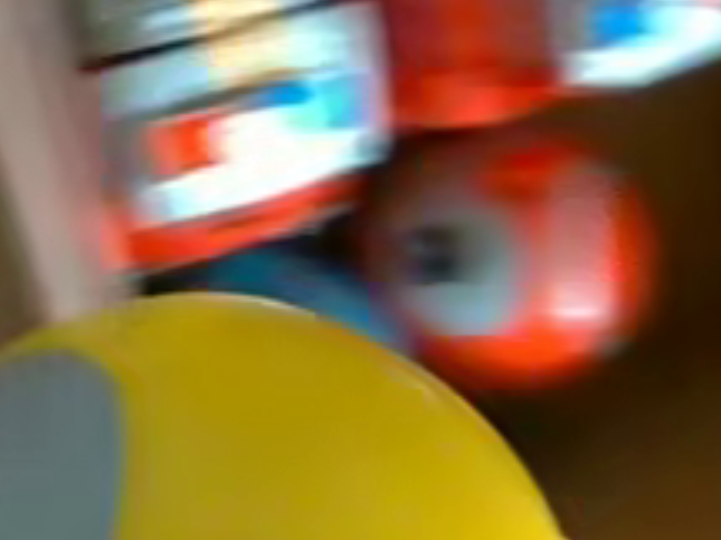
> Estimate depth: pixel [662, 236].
30.0 centimetres.
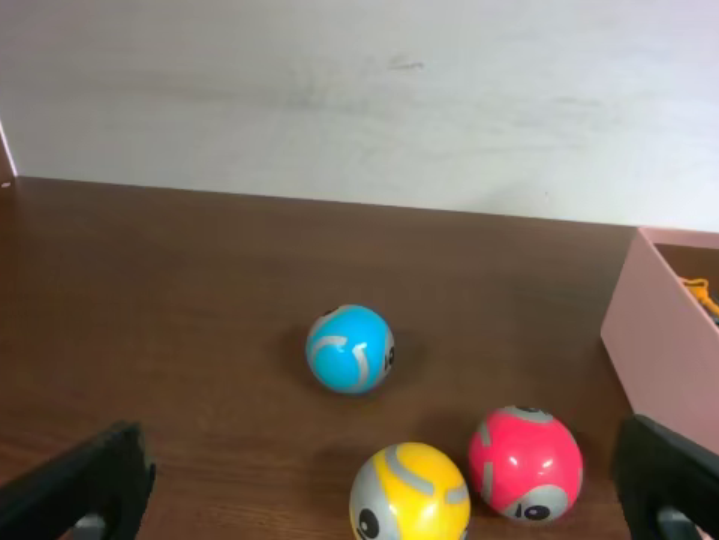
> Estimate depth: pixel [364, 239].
55.5 centimetres.
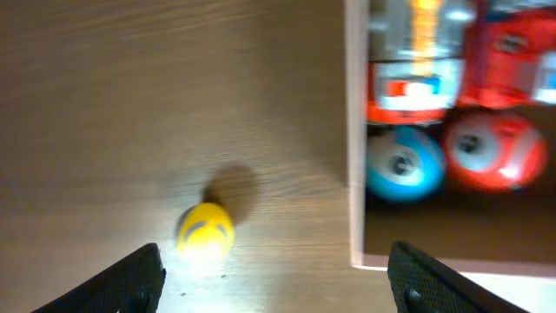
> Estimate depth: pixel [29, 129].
32.9 centimetres.
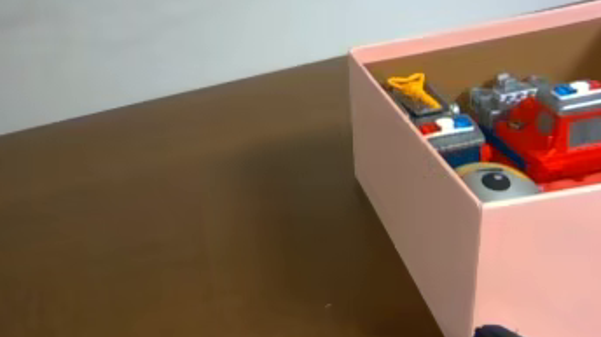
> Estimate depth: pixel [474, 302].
26.5 centimetres.
